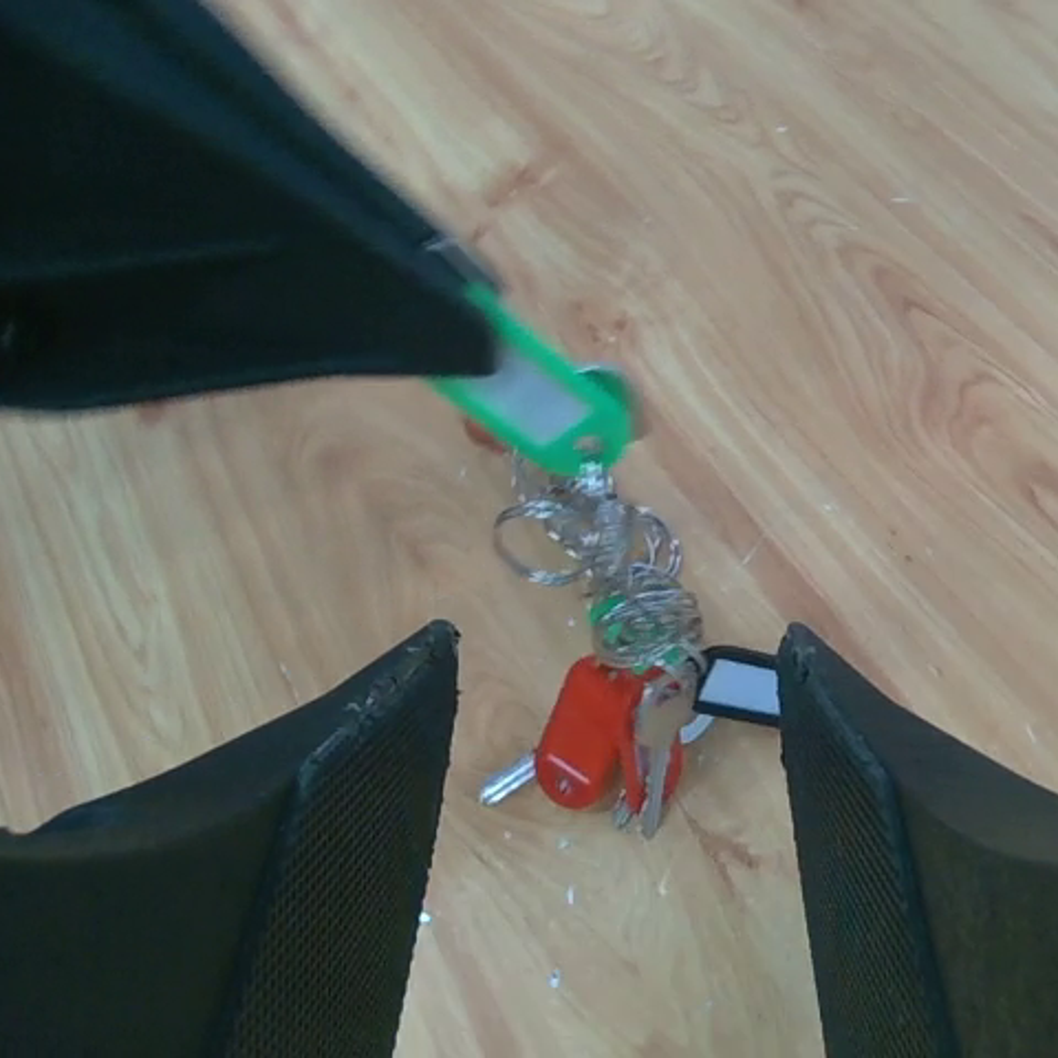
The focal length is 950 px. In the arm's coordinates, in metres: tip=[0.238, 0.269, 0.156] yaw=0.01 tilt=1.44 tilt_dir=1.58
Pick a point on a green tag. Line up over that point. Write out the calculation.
Green tag: pixel (541, 406)
Going straight down, the gripper lands at: (653, 857)
Gap right in the picture ≈ -0.014 m
Gap up in the picture ≈ 0.044 m
Picture right, in the arm's axes = (cos(yaw), sin(yaw)) = (cos(0.01), sin(0.01)) = (1.000, 0.010)
Picture up, in the arm's axes = (-sin(yaw), cos(yaw)) = (-0.010, 1.000)
Move = gap right · picture right + gap up · picture up = -0.014 · (1.000, 0.010) + 0.044 · (-0.010, 1.000) = (-0.014, 0.044) m
Target = tip + move = (0.238, 0.269) + (-0.014, 0.044) = (0.224, 0.313) m
Distance to move = √((-0.014)² + 0.044²) = 0.046 m
Already lined up (within 0.02 m)? 0.046 ≥ 0.02, so no
